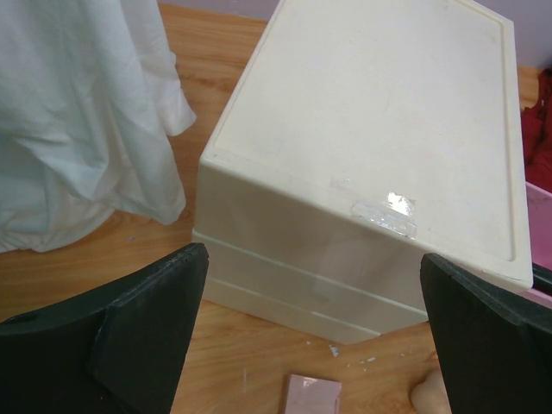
Input: So how far away from us is the surface at (x=369, y=217) in this picture in cm? Number only.
Output: 16.7
Input: Distance to the surface at (x=30, y=147) exceeds distance to the surface at (x=475, y=354) by how much in cm? Number only.
Output: 12.2
Input: What's the depth of the surface at (x=442, y=314) in this frame in cm? Number only.
Output: 11.7
Input: What is the Euclidean distance between the surface at (x=442, y=314) and the surface at (x=276, y=260) in cm? Number only.
Output: 12.6
Input: Would you say the surface at (x=221, y=256) is behind the surface at (x=3, y=234), depth-wise, from the camera's view? (Y/N)
Output: N.
Input: What's the z-distance of the surface at (x=276, y=260) from the camera in cm? Number only.
Output: 23.1
Input: Estimate the real-world distance between the surface at (x=30, y=147) and the surface at (x=475, y=354). Report lengths in cm. Number only.
Output: 23.3
Input: How far from the surface at (x=3, y=234) is the surface at (x=221, y=256) in cm? Number only.
Output: 20.2
